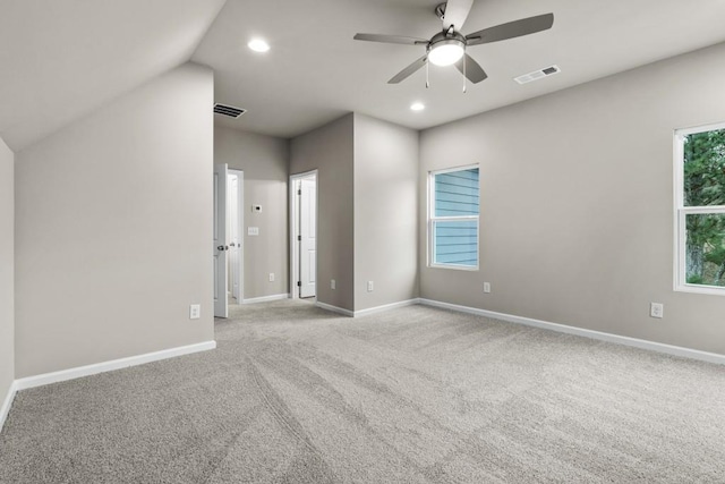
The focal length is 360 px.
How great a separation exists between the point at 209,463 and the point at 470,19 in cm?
313

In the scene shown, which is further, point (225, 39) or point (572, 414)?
point (225, 39)

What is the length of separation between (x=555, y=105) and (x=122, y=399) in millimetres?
4718

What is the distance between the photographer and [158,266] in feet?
9.69

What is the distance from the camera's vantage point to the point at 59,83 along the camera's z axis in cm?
179

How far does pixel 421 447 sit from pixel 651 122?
3475mm

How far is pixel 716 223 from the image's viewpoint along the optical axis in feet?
10.0

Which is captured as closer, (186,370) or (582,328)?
(186,370)

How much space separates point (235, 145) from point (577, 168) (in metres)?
4.47

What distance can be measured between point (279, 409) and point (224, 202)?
2.90m

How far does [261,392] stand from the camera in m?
2.40

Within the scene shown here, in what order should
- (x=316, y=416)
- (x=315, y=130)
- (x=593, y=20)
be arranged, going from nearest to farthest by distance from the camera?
1. (x=316, y=416)
2. (x=593, y=20)
3. (x=315, y=130)

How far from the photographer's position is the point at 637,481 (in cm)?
157

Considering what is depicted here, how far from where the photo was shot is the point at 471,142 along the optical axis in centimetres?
473

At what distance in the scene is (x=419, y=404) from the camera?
2.26 metres

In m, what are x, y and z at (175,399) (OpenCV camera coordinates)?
(-1.21, 1.02, 2.30)

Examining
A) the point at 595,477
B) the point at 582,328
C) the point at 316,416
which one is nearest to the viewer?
the point at 595,477

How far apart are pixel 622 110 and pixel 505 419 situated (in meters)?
3.14

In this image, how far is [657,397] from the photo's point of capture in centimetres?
237

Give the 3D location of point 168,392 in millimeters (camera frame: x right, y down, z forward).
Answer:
(-1310, 1016, 2400)

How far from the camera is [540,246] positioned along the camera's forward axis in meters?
4.08

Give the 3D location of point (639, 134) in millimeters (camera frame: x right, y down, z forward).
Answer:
(2587, -1005, 3324)

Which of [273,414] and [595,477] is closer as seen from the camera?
[595,477]
